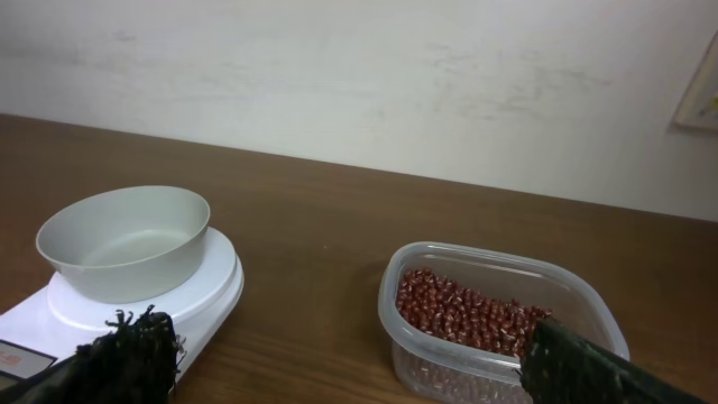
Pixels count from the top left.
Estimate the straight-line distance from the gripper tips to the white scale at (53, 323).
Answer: 29.3 centimetres
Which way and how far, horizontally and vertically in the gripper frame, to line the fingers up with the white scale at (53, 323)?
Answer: left: 22.8 centimetres, then down: 12.5 centimetres
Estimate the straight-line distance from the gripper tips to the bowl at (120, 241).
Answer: 32.2 centimetres
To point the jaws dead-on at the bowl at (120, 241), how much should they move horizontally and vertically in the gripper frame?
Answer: left: 21.8 centimetres, then down: 10.1 centimetres
